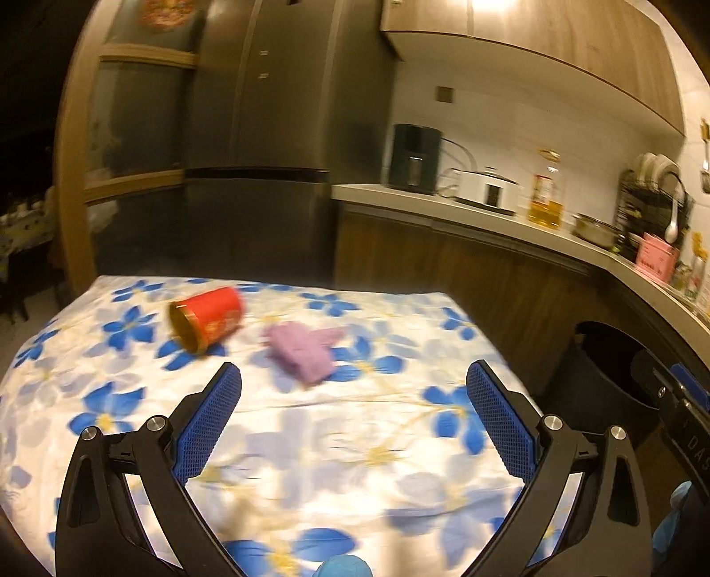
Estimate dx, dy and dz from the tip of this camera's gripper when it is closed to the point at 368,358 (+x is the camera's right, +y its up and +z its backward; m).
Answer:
(0.018, -0.045, -0.188)

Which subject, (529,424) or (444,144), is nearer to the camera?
(529,424)

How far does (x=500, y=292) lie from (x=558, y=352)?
351 mm

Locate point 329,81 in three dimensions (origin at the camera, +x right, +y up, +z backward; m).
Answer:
(-0.072, 0.620, -0.640)

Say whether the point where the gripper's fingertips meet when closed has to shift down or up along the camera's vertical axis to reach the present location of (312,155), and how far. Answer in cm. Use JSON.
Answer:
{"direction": "up", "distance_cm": 43.5}

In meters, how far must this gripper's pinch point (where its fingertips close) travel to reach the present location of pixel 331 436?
0.12

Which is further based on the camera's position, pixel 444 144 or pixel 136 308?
pixel 444 144

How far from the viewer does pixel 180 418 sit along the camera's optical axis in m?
0.07

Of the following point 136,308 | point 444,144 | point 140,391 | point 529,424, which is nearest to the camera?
point 529,424

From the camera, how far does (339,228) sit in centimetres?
93.9

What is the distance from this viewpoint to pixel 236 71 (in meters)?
0.70

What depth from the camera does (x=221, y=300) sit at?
0.972 ft

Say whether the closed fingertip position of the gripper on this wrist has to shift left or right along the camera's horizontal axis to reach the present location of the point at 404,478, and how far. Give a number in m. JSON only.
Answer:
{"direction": "right", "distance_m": 0.041}

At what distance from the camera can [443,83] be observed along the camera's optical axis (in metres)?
1.03

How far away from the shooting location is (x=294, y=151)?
0.75 metres

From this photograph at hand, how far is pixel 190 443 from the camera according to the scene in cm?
6.2

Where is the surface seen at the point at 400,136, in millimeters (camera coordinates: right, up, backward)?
(199, 649, -1012)

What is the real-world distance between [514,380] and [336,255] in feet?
2.50

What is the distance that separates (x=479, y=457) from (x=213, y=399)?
23.3 centimetres

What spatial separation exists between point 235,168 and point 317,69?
45.1cm

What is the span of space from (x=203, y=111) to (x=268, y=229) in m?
0.61

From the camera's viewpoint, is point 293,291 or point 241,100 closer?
point 293,291

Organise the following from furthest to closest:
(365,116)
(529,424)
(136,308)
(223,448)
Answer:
(365,116) > (136,308) > (223,448) > (529,424)

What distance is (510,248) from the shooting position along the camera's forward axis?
2.438ft

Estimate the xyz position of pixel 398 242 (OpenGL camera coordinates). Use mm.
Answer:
(147, 156, -879)

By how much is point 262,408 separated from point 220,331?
0.353ft

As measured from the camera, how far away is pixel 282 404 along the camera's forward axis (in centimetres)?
23.6
